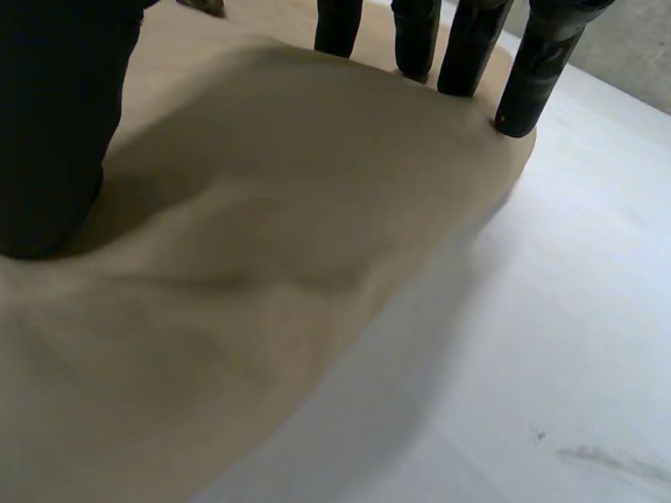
> depth of point [159, 271]
0.096 meters
> depth of point [228, 261]
0.102 meters
> Given point [452, 292] and point [232, 362], return the one farther from the camera.
point [452, 292]
> So how far away from us is point [113, 474] in this picture?
0.071 meters
> What is the distance between the camera and point [627, 305]?
0.182 meters
> What's the distance to point [638, 147] from the camera position?
0.352 meters
> How far off is point [452, 292] from point [638, 147]?
0.291 meters
